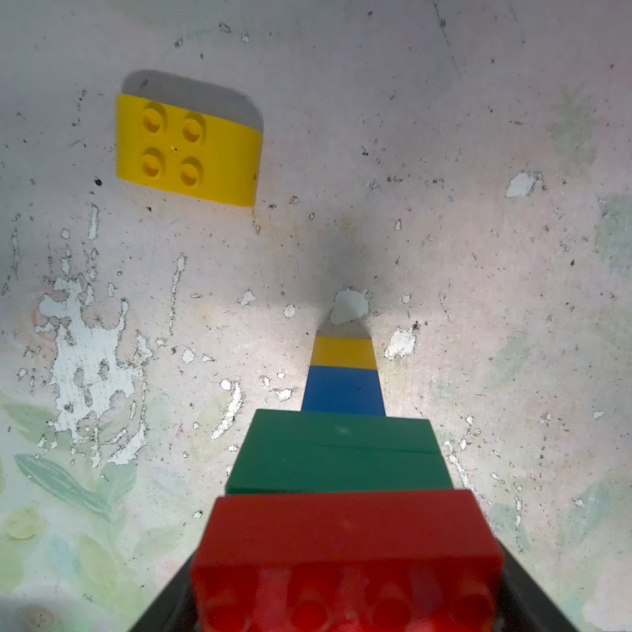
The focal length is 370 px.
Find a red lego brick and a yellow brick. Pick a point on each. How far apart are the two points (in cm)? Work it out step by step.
Red lego brick: pixel (365, 575), depth ~ 6.5 cm
Yellow brick: pixel (186, 153), depth ~ 16.2 cm
Gap across the image ~ 13.4 cm
Depth gap = 16.2 - 6.5 = 9.7 cm
Total distance = sqrt(gap across the image**2 + depth gap**2) = sqrt(13.4**2 + 9.7**2) = 16.5 cm
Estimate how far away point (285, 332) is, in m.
0.21
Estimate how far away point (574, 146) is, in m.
0.18
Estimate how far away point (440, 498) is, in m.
0.08
